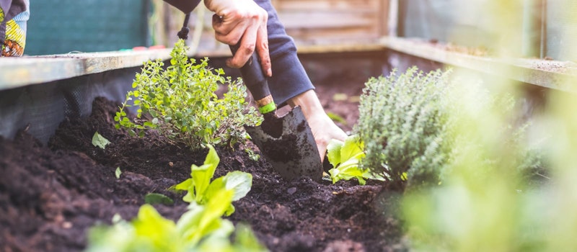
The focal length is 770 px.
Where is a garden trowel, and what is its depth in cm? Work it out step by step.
Position in the image: (281, 129)
Edge pixels: (234, 46), (316, 180)
Size in pixels = sqrt((316 - 234)**2 + (180 - 46)**2) = 157 px
True size ~ 24.5 cm
Distance from the camera = focal length * true size / size in pixels = 770 * 24.5 / 157 = 120.2 cm
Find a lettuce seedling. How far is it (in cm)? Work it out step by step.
Position in the image: (213, 188)
Edge pixels: (174, 186), (252, 183)
Size in pixels = sqrt((252 - 174)**2 + (186 - 183)**2) = 78 px
True size ~ 10.1 cm
Distance from the camera = focal length * true size / size in pixels = 770 * 10.1 / 78 = 99.7 cm
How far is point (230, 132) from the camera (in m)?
1.200
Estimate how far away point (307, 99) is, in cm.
131.7
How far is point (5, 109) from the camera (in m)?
0.952
